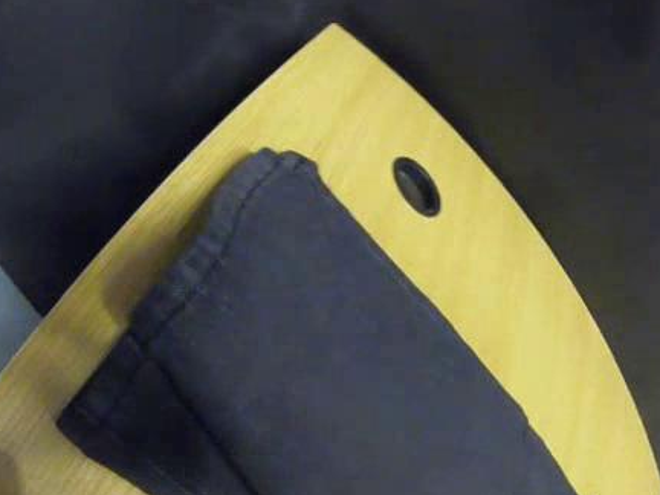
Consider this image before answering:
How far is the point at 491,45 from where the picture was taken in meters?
0.335

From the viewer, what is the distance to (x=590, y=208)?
398mm

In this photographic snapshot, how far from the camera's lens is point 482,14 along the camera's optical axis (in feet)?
1.046

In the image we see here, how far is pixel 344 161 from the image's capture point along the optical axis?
34.3 centimetres

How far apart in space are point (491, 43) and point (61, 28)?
34.1 centimetres

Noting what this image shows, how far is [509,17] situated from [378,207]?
200mm

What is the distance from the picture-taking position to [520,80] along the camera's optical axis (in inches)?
13.59

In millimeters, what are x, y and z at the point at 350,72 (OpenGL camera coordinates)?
(25, 159, -373)

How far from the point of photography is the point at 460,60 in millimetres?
355

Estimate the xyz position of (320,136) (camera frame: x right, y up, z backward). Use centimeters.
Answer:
(-0.3, 8.8, -33.7)

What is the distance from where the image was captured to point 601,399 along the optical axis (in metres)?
0.545

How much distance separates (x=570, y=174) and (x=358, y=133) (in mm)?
189

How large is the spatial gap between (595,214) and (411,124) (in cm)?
18.6

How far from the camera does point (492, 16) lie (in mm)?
316

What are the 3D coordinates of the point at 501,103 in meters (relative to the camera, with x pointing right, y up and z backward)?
(0.145, 0.134, -0.367)

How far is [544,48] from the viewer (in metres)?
0.316
